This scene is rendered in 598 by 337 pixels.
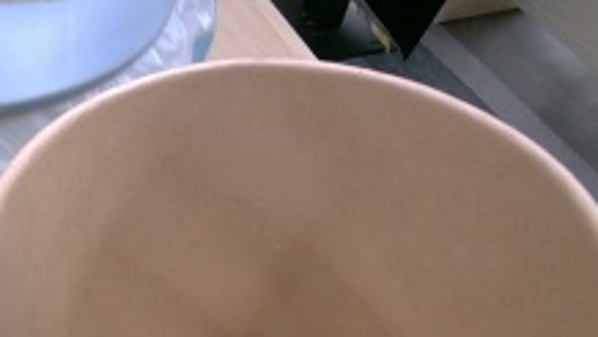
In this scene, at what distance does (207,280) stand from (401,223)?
4.6 centimetres

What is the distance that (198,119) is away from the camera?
101mm

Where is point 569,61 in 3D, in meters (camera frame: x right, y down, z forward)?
(0.837, -0.331, 2.053)

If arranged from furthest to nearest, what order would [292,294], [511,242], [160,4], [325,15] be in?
[325,15]
[160,4]
[292,294]
[511,242]

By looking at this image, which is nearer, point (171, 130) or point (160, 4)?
point (171, 130)

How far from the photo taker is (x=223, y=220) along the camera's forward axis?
0.121 metres

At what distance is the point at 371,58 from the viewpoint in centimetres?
180.1

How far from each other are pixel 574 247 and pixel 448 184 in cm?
2.2

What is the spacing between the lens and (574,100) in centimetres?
191.7

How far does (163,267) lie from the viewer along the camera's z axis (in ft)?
0.385

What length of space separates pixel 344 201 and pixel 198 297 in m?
0.041

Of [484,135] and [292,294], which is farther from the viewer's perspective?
[292,294]

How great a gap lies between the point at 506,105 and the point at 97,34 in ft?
5.789

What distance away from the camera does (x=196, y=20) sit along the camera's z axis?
0.216 metres

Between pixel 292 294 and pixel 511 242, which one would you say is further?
pixel 292 294

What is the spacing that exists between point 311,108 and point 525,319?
0.047 meters

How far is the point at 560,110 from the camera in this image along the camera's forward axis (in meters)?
1.862

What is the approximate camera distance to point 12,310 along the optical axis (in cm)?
6.8

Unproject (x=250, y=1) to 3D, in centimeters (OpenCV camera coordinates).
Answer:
(-5.3, -17.7, 64.7)

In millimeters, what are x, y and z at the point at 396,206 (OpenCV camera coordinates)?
(17, 7, 110)

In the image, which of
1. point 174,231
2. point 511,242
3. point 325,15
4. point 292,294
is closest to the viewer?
point 511,242

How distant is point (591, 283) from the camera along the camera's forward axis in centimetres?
7.9

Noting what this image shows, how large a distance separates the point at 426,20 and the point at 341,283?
142.1 cm
